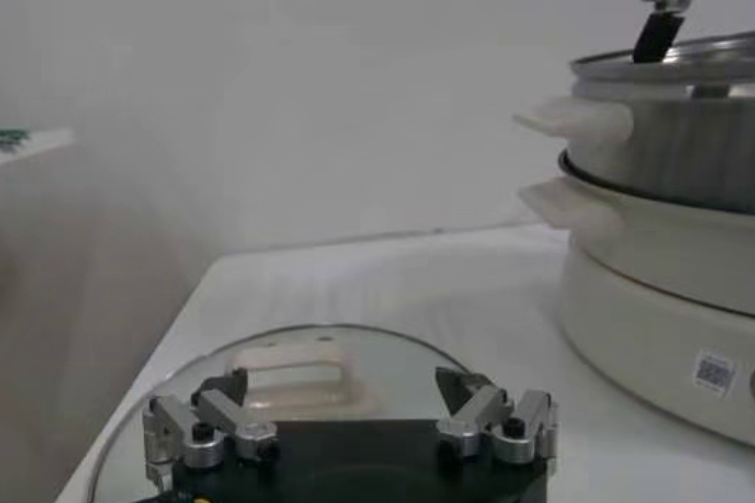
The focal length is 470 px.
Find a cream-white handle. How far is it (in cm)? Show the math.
Location: (576, 118)
Edge pixels: (526, 112), (632, 127)
Size in pixels = √((632 − 526)² + (127 − 112)²) = 107 px
True size ≈ 6.7 cm
Depth = focal length × true size ÷ size in pixels = 470 × 6.7 ÷ 107 = 29.4 cm
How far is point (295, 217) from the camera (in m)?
0.67
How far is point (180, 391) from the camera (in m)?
0.40
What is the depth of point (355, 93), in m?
0.60
